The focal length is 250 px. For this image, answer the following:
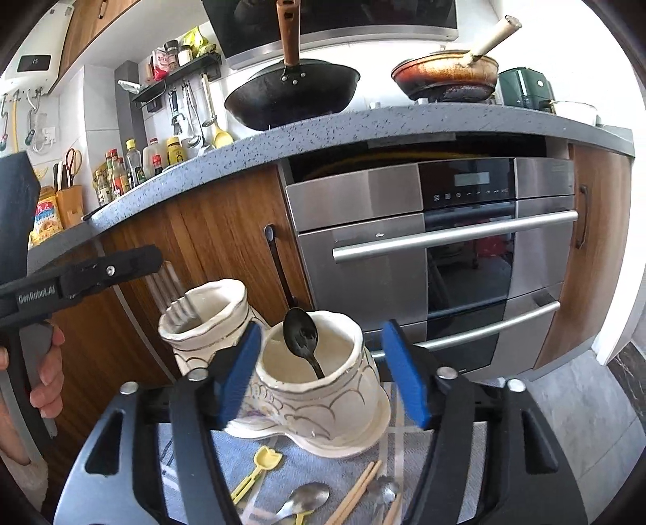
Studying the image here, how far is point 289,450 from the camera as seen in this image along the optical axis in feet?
0.636

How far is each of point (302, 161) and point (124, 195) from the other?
0.334 m

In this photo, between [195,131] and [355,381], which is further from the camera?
[195,131]

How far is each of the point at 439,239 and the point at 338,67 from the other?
0.423 meters

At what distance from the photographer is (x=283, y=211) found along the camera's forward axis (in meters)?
0.368

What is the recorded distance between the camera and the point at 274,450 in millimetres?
195

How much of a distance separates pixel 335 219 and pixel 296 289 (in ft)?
0.443

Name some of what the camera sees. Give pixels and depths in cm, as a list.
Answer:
- white holder (323,396): 14.0 cm
- black spoon (301,335): 18.1 cm

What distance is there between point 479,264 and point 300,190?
1.099ft

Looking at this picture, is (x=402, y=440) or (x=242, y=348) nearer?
(x=242, y=348)

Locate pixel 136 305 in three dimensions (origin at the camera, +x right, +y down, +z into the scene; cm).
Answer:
(-44.3, 9.9, 47.5)

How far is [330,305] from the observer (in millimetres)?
432

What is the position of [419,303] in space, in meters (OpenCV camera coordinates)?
(0.180, 0.070, 0.421)

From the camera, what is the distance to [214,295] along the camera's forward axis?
21.6cm

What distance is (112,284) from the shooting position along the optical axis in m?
0.110

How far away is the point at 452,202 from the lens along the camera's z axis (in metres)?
0.344

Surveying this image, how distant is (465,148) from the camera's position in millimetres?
381

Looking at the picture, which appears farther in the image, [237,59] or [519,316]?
[237,59]
